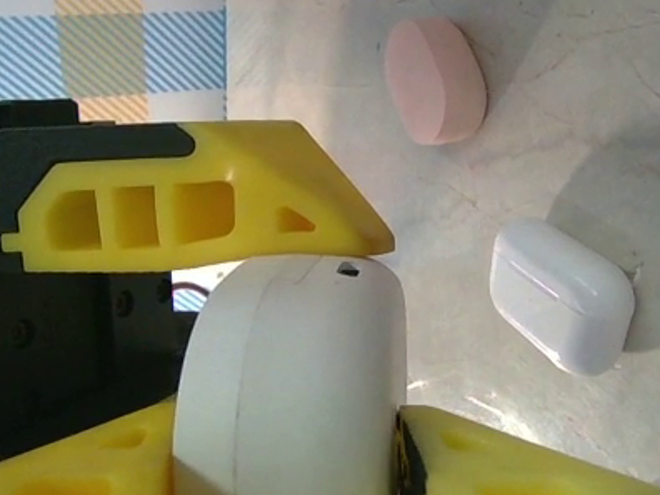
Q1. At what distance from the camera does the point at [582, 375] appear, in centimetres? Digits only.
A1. 23.8

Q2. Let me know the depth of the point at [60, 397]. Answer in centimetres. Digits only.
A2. 14.8

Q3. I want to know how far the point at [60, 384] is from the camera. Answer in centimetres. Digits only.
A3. 14.8

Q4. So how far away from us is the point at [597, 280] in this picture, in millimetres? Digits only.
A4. 223

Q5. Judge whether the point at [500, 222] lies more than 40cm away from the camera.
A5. nope

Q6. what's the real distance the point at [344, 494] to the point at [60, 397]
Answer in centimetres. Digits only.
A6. 9.5

